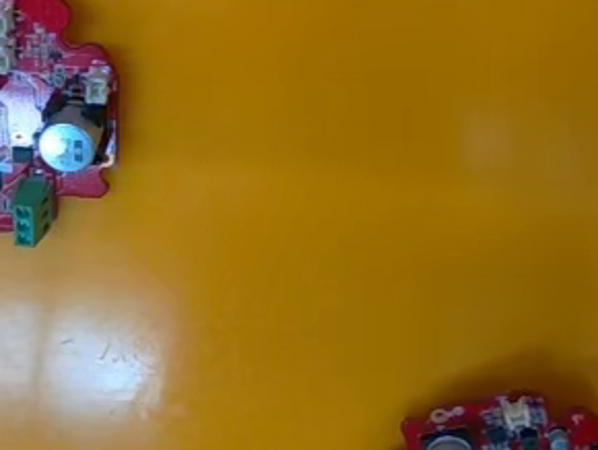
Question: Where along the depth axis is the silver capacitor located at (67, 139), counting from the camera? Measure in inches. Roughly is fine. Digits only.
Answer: 9

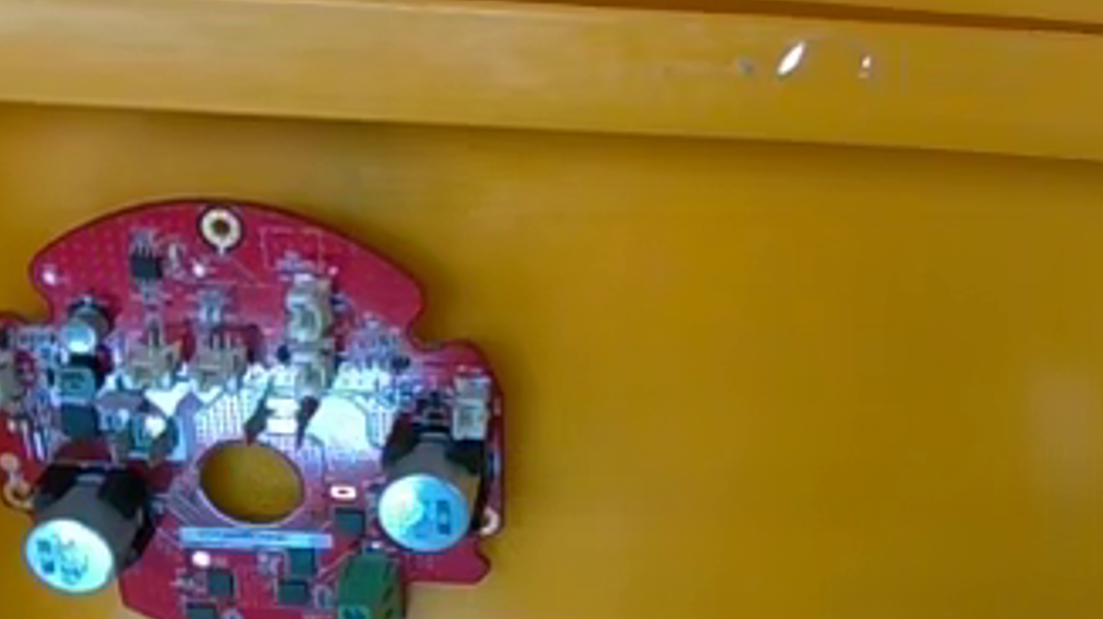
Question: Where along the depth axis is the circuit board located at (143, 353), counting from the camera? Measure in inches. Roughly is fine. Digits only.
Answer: 9

